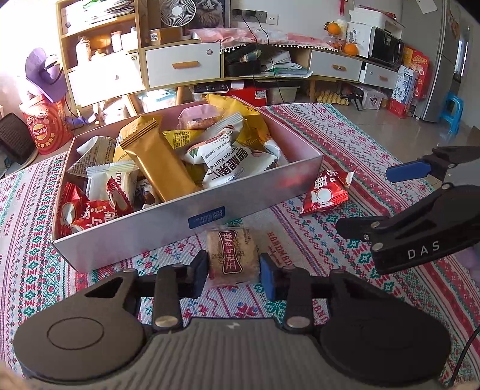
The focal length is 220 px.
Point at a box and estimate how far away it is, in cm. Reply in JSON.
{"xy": [192, 219], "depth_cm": 17.3}
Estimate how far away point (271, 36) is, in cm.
93.0
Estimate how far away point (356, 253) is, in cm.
17.4
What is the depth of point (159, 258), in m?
0.171
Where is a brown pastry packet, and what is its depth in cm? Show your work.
Location: (232, 255)
Edge pixels: (225, 227), (233, 285)
Apparent size = √((233 − 225)² + (285 − 227)²) = 59 px
True size ≈ 4.2 cm
Depth = focal length × true size ÷ apparent size = 220 × 4.2 ÷ 59 = 15.7 cm
